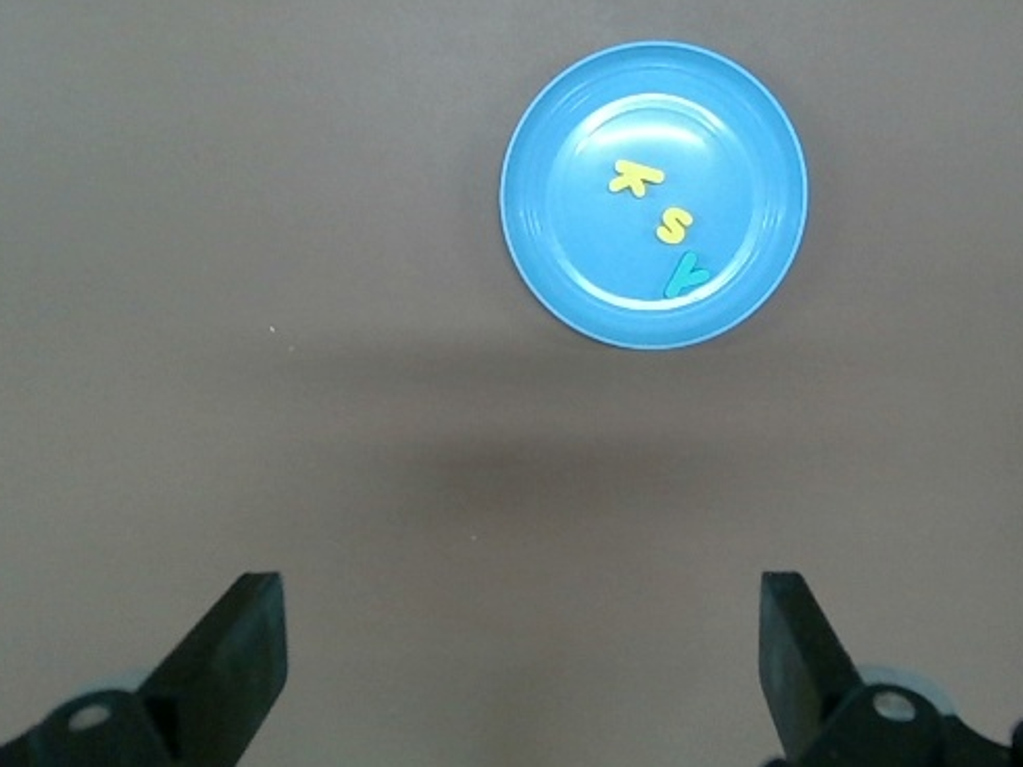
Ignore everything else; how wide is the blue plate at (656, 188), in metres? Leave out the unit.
0.197

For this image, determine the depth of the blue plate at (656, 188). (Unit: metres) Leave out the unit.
0.536

